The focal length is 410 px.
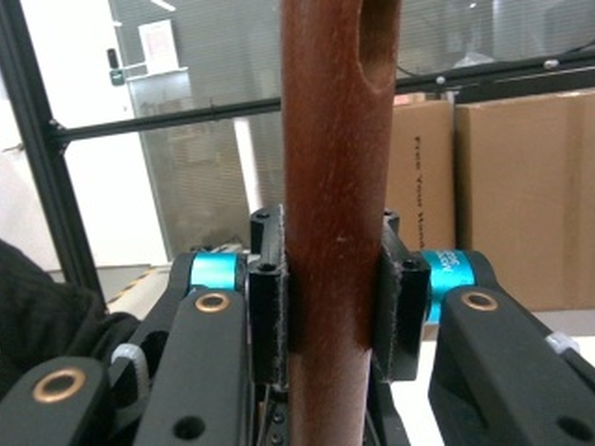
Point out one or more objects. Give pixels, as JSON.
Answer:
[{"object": "brown wooden handle", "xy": [335, 186]}]

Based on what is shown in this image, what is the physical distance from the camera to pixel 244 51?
2385 mm

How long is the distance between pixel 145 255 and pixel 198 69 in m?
1.345

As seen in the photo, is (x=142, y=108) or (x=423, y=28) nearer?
(x=423, y=28)

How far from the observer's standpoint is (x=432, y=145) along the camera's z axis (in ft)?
4.994

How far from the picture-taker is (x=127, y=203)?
2.793m

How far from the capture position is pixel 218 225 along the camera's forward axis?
267.4 cm

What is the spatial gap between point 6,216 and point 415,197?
8.989 feet

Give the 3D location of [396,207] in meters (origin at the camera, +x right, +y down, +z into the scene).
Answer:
(0.342, -0.055, 1.418)

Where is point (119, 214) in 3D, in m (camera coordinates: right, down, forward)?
(-1.271, -0.059, 2.827)

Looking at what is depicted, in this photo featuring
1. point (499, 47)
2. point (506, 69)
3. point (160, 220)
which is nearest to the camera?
point (506, 69)

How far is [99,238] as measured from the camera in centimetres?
291.3

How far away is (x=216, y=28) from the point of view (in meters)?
2.366

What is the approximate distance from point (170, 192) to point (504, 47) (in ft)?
7.108

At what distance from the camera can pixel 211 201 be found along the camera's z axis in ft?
8.641

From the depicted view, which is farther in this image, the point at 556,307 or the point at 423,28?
the point at 423,28

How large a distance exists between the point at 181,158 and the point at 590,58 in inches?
85.20

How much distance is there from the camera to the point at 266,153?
250.7cm
